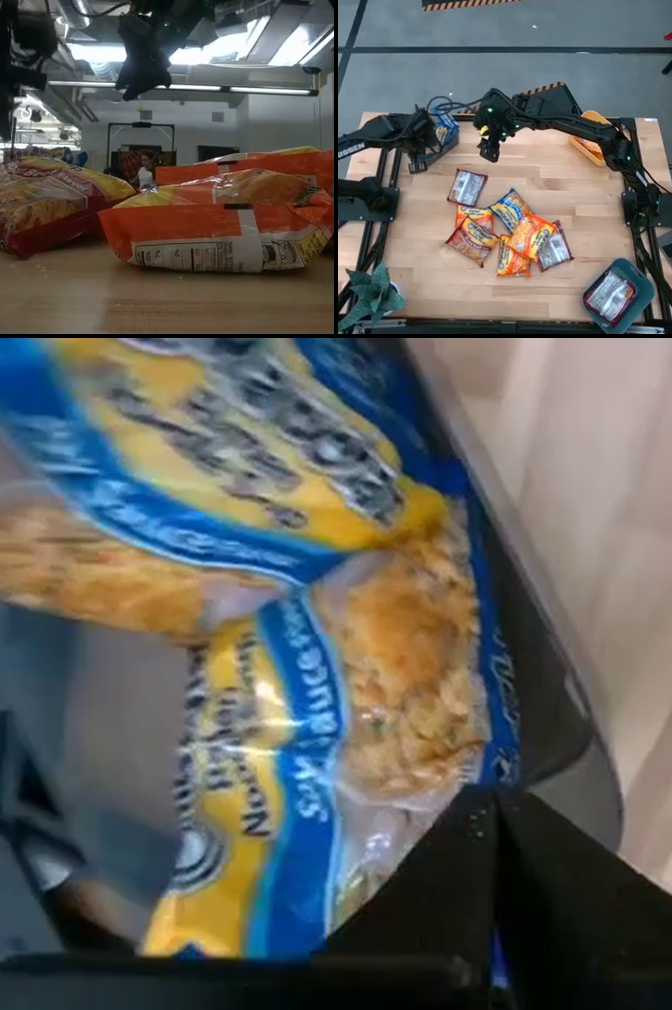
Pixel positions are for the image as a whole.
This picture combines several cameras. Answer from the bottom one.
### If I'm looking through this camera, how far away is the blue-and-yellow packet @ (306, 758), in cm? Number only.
19.5

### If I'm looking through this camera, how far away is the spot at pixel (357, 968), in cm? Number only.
3.5

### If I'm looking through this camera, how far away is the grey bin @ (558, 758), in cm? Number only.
22.4

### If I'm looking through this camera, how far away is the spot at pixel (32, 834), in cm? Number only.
31.0

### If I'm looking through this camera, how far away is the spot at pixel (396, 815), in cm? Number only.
17.8

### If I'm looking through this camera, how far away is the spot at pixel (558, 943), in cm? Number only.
6.7

